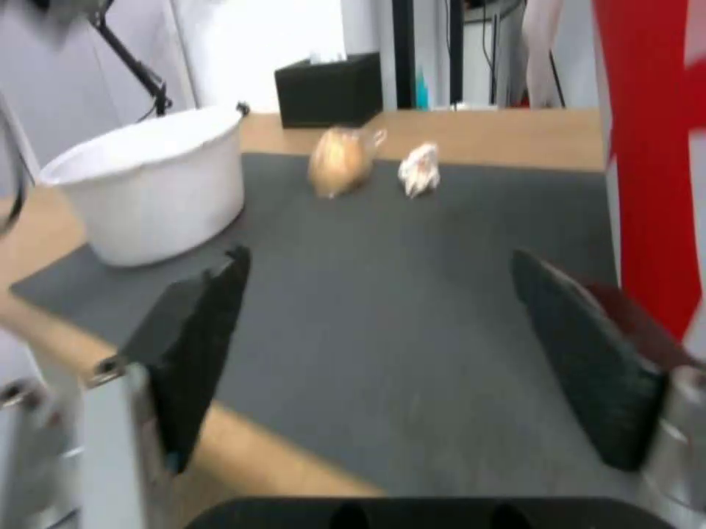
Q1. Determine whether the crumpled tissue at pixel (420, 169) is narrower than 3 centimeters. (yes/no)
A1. No.

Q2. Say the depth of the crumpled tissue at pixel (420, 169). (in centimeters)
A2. The crumpled tissue at pixel (420, 169) lies at roughly 45.4 centimeters from the camera.

